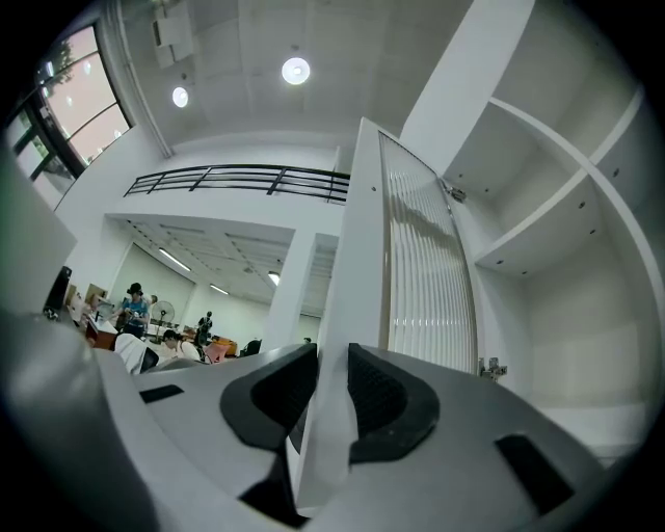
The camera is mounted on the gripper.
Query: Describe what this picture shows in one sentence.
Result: A wide-angle view from a gripper shows its black-tipped fingers at the edge of an open white cabinet door, with empty shelves on the right and people in a bright, high-ceilinged room on the left.
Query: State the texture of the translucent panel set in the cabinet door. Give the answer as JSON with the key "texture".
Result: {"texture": "vertically ribbed"}
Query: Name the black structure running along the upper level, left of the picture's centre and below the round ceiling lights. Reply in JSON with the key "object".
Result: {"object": "railing"}
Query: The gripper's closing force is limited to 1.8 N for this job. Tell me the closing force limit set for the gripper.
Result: 1.8 N
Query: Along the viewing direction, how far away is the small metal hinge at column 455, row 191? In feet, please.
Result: 1.1
